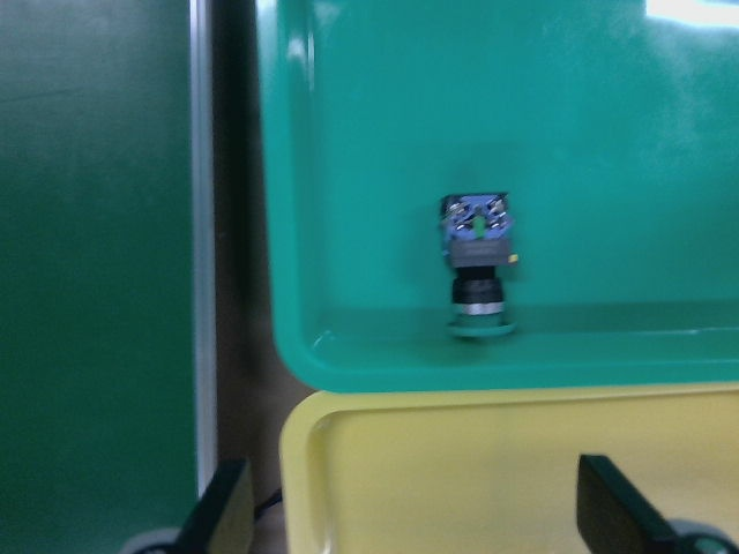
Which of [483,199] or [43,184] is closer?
[43,184]

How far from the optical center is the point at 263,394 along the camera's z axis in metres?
0.32

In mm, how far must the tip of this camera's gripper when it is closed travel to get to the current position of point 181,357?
133

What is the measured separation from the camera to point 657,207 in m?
0.31

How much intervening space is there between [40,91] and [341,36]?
0.15 metres

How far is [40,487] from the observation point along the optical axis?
0.824 ft

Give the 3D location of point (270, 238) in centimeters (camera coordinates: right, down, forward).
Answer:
(-5.5, -1.8, 27.9)

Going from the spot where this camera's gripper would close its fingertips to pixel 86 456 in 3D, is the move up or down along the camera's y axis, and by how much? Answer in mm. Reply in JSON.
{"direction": "down", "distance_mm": 26}

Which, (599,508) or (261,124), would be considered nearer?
(599,508)

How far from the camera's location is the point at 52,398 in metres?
0.24

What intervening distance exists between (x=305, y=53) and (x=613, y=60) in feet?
0.56

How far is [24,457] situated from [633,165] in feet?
1.15

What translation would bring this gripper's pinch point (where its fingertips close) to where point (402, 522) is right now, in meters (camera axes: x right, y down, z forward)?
(0.005, 0.096, 0.175)

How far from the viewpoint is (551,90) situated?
29.8cm

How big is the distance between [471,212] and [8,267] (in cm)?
22.0

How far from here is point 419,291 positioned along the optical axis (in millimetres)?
313

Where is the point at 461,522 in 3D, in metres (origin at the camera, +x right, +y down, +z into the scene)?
(0.053, 0.157, 0.336)

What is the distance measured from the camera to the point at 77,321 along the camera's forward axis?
0.788 feet

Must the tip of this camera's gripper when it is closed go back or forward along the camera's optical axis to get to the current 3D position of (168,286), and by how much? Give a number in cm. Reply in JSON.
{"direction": "forward", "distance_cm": 8.0}

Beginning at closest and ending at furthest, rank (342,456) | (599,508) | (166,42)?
1. (599,508)
2. (166,42)
3. (342,456)

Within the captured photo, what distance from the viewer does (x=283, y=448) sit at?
0.30 m

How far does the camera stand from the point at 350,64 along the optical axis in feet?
0.96

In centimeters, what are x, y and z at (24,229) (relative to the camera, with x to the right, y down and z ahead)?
(-15.4, -1.9, 23.3)

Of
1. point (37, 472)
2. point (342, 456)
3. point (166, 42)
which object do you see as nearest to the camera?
point (166, 42)

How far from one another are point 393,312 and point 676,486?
21.4 centimetres

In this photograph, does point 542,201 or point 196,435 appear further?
point 542,201

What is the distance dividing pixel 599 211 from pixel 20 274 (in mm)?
299
